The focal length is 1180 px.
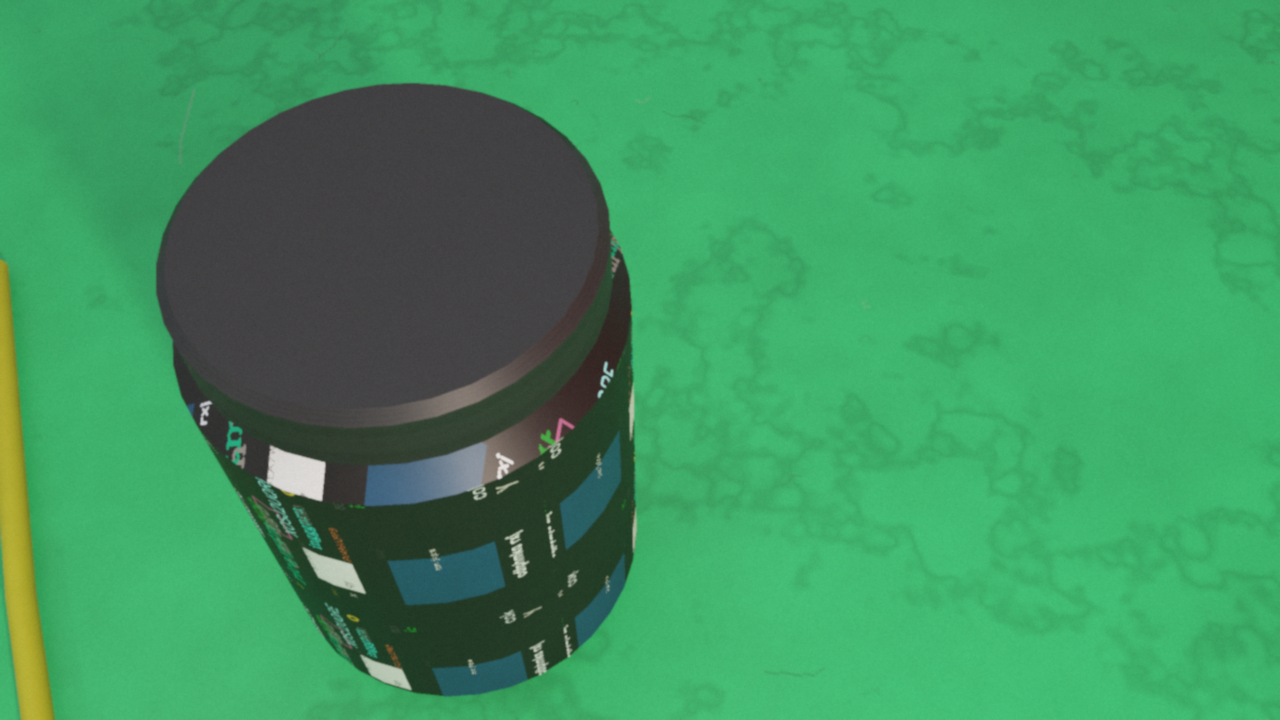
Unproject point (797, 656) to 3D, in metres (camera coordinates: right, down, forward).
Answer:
(0.036, 0.067, 0.268)

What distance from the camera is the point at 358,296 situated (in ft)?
0.60

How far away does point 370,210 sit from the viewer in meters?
0.20

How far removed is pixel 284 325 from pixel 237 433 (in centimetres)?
2.2

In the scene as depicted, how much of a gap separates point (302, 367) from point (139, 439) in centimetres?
14.9

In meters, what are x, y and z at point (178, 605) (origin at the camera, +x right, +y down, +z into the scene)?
(-0.108, 0.058, 0.276)

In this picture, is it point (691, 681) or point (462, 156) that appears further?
point (691, 681)

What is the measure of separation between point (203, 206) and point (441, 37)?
21.3cm

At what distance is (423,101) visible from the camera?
0.21 meters

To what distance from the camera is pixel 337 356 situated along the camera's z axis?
0.18 metres

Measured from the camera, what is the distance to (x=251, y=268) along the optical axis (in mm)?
188

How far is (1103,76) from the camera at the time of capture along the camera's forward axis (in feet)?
1.24

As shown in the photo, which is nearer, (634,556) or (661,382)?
(634,556)

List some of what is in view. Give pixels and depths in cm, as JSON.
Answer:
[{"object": "jar", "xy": [416, 376], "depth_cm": 17.5}]

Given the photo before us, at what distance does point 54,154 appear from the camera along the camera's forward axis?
36.2 cm

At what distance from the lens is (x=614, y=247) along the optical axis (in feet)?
0.70

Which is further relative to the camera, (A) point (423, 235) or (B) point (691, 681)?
(B) point (691, 681)

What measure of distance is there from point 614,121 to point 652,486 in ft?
0.43
